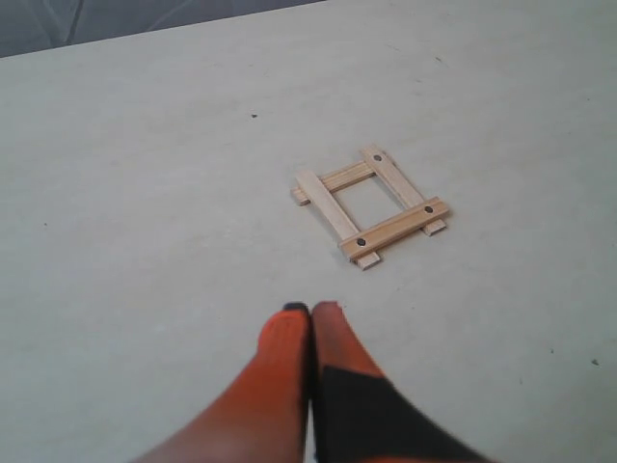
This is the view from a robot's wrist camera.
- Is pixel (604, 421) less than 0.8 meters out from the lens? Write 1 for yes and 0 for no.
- 1
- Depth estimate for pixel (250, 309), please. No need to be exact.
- Looks like 0.36 meters.
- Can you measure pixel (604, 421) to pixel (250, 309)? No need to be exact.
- I get 0.26 meters.
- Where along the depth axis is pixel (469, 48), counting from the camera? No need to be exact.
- The depth is 0.63 meters.
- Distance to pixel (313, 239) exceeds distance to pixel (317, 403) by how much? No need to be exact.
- Around 0.31 meters, I think.
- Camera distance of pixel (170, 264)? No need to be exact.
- 0.38 meters from the camera.
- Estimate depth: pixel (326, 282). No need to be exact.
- 0.38 meters from the camera.
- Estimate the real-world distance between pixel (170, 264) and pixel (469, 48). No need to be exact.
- Approximately 0.49 meters.
